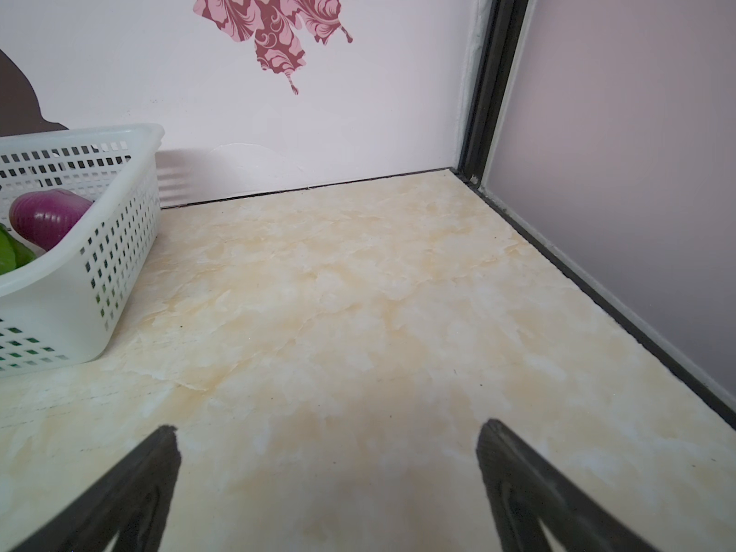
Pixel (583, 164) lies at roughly 14 in from the camera.
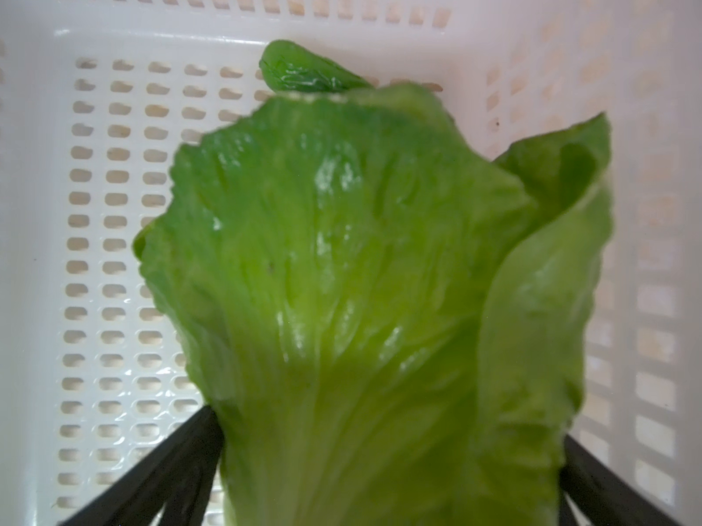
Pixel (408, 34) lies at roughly 5 in from the camera.
